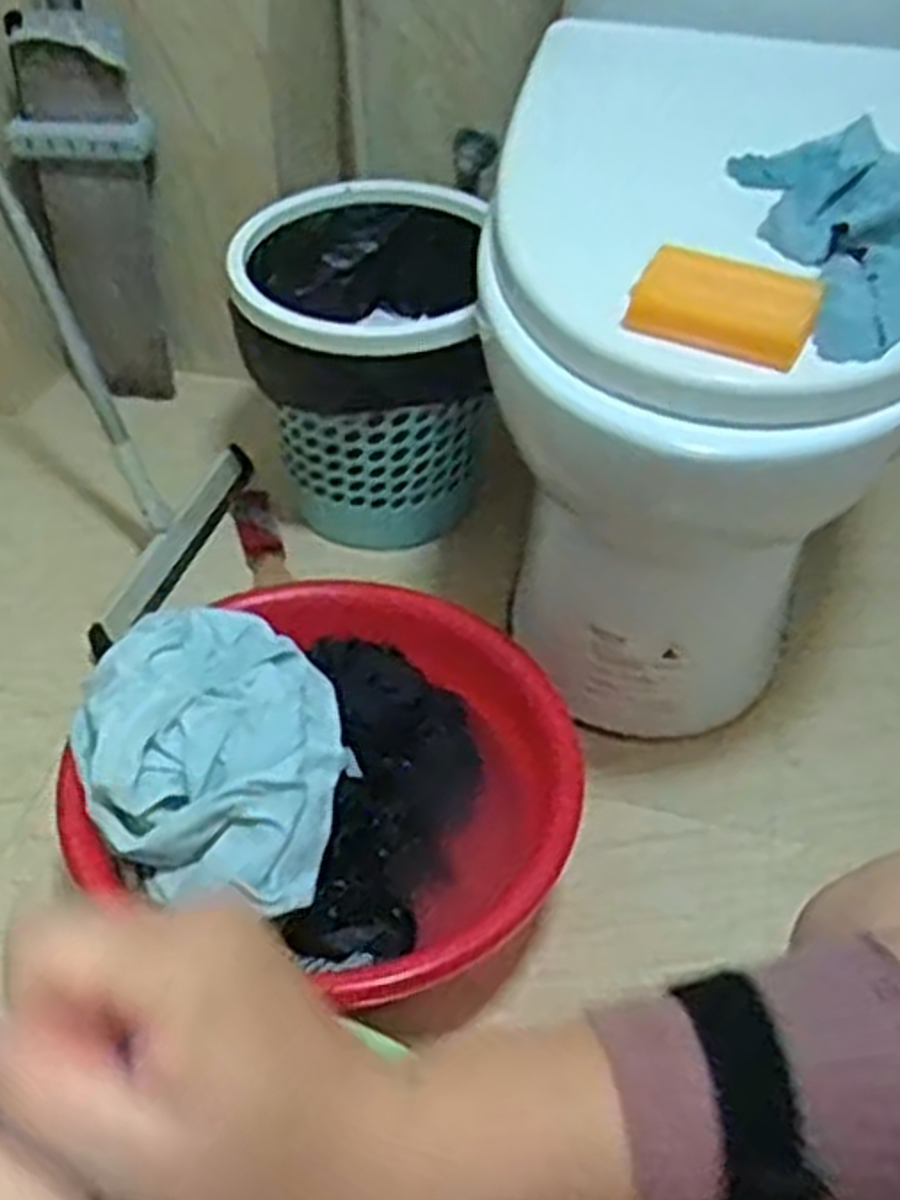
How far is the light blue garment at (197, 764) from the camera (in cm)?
84.9
